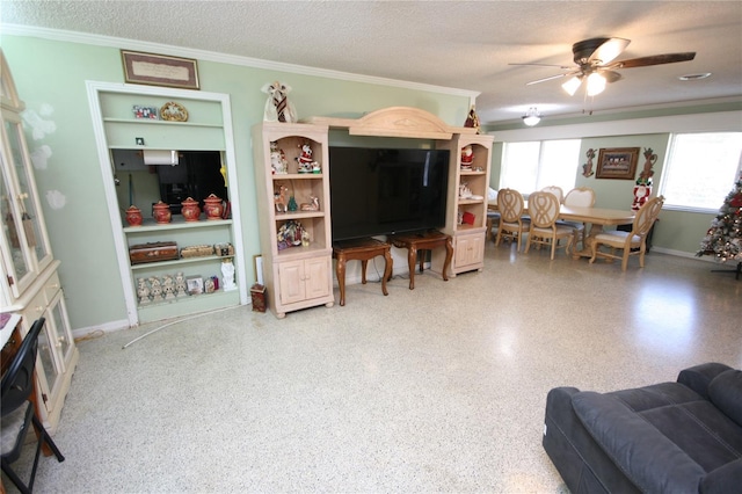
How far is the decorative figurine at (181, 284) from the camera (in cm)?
320.2
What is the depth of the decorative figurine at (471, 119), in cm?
392.4
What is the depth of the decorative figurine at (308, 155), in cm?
313.7
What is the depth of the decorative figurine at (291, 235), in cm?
334.6
